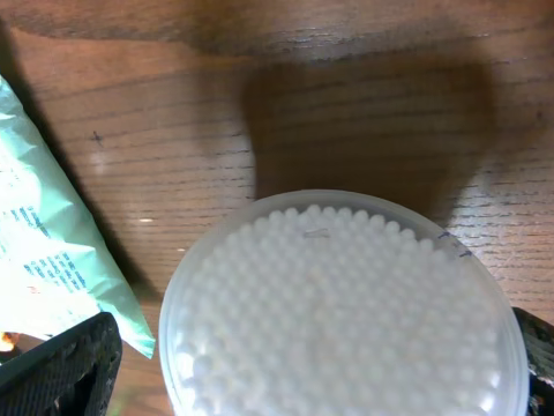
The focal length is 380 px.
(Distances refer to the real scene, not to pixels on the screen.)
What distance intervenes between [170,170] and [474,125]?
9.5 cm

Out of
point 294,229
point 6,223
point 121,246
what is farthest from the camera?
point 121,246

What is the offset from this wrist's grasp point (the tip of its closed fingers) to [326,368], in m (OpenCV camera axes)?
(0.004, -0.001, -0.017)

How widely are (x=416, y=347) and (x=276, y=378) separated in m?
0.030

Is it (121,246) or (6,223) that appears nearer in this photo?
(6,223)

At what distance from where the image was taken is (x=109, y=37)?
105 mm

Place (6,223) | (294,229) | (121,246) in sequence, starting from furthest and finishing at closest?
1. (121,246)
2. (6,223)
3. (294,229)

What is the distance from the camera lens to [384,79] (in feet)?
0.301

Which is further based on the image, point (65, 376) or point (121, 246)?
point (121, 246)

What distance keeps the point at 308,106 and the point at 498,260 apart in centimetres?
7.9

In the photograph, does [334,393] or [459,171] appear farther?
[459,171]

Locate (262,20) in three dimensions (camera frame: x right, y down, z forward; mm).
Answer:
(-3, -46, 91)

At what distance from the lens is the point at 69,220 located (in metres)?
0.141

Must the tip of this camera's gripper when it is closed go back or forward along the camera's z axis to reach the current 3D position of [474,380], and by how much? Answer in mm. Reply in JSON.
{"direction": "back", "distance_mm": 21}

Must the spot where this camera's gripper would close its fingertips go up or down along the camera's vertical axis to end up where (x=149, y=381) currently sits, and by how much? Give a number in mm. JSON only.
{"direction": "down", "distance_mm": 78}

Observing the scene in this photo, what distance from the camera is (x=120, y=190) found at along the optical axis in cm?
14.1

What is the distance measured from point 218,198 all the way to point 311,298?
59 mm

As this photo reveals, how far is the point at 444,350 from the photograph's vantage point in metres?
0.076

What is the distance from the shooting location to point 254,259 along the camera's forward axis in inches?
3.66

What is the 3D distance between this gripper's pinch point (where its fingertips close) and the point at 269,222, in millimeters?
32

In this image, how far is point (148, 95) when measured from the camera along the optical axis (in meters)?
0.113

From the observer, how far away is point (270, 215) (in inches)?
3.96

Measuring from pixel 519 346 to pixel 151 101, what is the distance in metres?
0.116

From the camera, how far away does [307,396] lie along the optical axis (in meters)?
0.076

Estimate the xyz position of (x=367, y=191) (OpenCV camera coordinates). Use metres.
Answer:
(0.028, -0.005, 0.113)

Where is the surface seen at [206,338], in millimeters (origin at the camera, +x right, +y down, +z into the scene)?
(-16, 29, 86)

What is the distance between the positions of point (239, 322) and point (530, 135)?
8.5 cm
